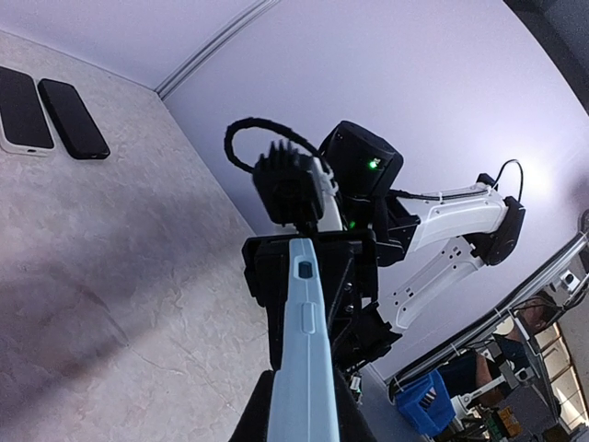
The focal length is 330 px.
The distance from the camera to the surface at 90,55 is 52.1cm.
